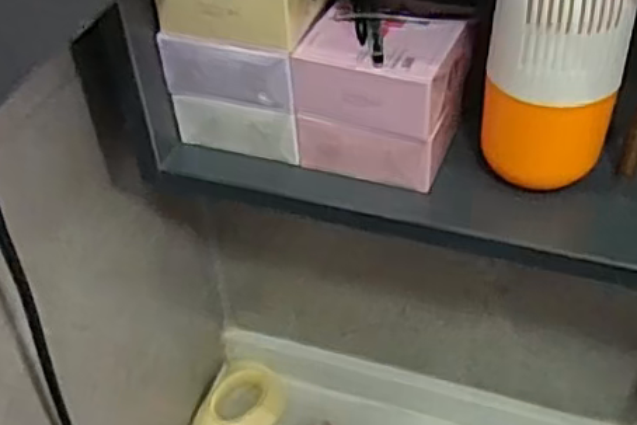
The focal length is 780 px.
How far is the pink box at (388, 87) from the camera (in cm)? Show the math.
Edge pixels: (293, 52), (461, 77)
Physical size ≈ 9.3 cm
Size in the image = √((461 - 293)² + (77 - 52)²) = 170 px
Depth = focal length · physical size / size in the image = 780 · 9.3 / 170 = 42.7 cm
